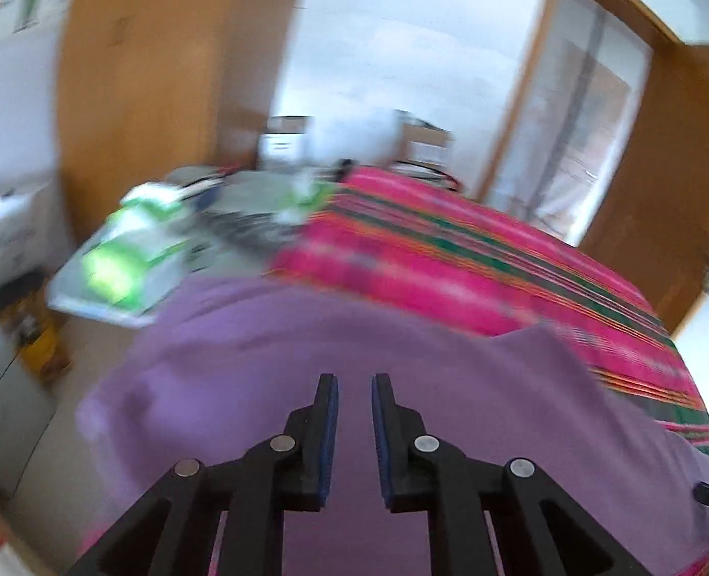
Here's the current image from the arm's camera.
**Question:** Kindly provide the distance between point (593, 383) and point (461, 437). Use meters.
**Answer:** I get 0.152 metres.

**Question:** What distance is point (593, 383) from the camera at, in meters?
**Answer:** 0.204 metres from the camera.

**Question:** What's the distance between point (490, 109) and point (396, 257), in meters?
**Answer:** Looks like 1.155 metres.

**Question:** Check which of point (517, 156) and point (490, 109) is farther from the camera.
**Answer:** Point (517, 156) is the farther one.

**Question:** Could you estimate how far point (396, 257) is from the camera, in meters?
**Answer:** Depth: 0.332 metres.

**Question:** How far is point (526, 374) from me, looking through this camera, in meters?
**Answer:** I'd say 0.203 metres.

